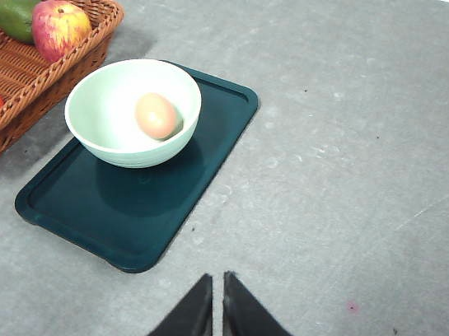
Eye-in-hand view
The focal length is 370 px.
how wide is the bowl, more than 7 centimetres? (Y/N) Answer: Y.
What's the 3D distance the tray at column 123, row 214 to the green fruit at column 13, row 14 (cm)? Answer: About 31.4 centimetres.
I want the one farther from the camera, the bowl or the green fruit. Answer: The green fruit.
